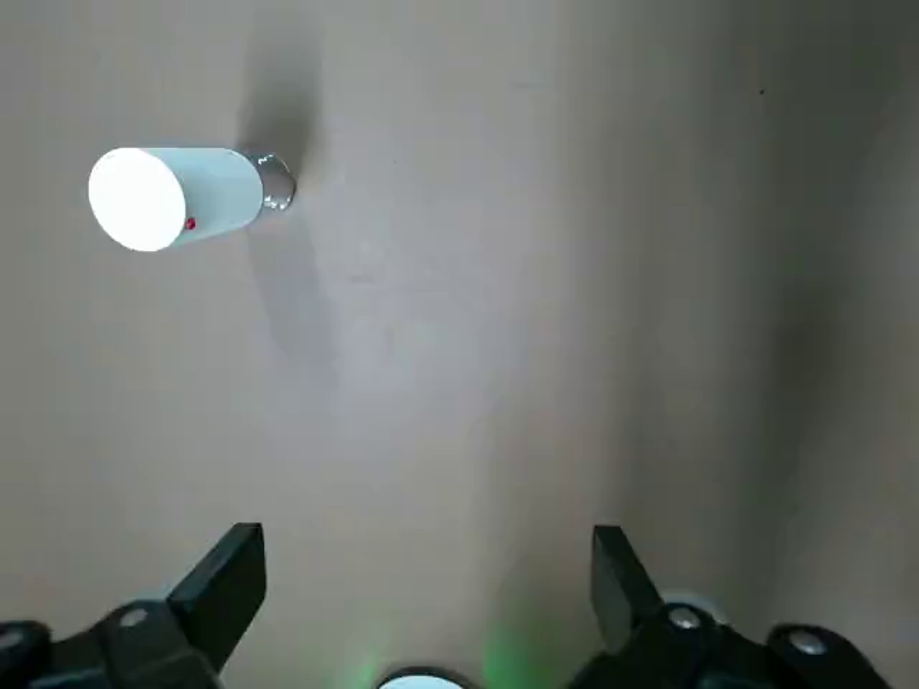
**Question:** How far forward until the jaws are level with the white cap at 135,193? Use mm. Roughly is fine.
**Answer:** 181

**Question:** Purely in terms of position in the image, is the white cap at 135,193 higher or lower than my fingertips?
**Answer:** higher

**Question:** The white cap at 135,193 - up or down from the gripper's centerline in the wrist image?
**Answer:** up

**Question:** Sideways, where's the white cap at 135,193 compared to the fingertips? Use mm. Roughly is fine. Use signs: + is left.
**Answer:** 186

